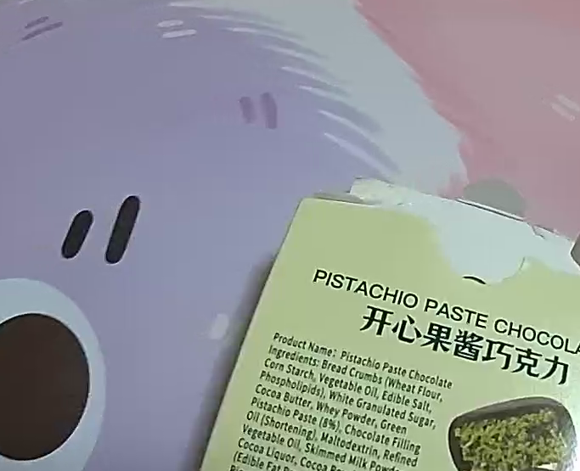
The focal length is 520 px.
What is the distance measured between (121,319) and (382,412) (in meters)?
0.078

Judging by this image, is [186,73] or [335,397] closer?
[335,397]

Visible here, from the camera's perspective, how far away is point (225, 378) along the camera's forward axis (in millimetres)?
134

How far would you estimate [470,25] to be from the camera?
21.8cm

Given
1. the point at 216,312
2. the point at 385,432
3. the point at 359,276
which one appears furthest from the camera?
the point at 216,312

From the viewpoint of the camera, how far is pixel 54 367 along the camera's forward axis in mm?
132

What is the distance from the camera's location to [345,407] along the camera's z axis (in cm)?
10.2

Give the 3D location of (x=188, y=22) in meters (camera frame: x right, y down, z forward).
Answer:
(-0.043, -0.087, 0.197)

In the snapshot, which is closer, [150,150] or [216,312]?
[216,312]

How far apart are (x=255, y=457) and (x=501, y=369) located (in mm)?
55

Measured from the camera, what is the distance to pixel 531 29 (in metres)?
0.226

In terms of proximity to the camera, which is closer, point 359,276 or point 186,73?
point 359,276

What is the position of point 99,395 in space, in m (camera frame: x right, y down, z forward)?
(-0.052, 0.039, 0.129)

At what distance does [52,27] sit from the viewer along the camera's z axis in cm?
19.3

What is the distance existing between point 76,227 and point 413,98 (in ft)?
0.408

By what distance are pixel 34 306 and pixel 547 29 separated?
0.250m

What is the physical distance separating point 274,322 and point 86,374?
57 mm

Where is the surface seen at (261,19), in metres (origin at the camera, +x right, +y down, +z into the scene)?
(-0.014, -0.088, 0.201)

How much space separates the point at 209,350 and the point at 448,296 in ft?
0.212

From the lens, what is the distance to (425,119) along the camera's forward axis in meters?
0.184

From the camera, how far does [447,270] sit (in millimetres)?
116

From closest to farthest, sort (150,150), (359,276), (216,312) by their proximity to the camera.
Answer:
(359,276), (216,312), (150,150)

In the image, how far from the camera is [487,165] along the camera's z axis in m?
0.178
